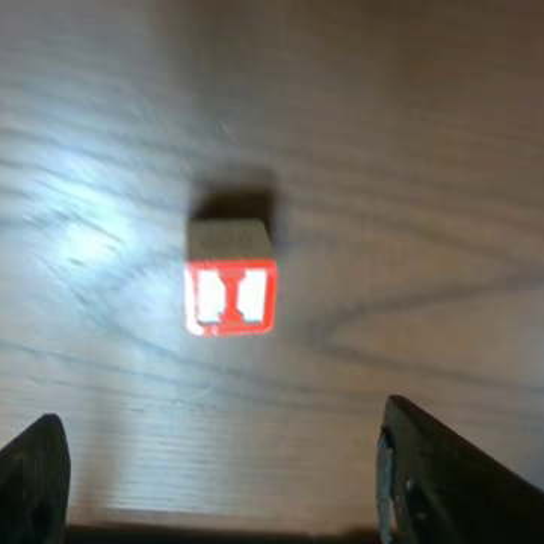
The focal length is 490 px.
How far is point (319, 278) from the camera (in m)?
0.199
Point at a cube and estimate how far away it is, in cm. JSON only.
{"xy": [231, 265], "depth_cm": 15.6}
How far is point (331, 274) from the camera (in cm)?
19.8
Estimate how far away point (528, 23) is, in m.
0.153
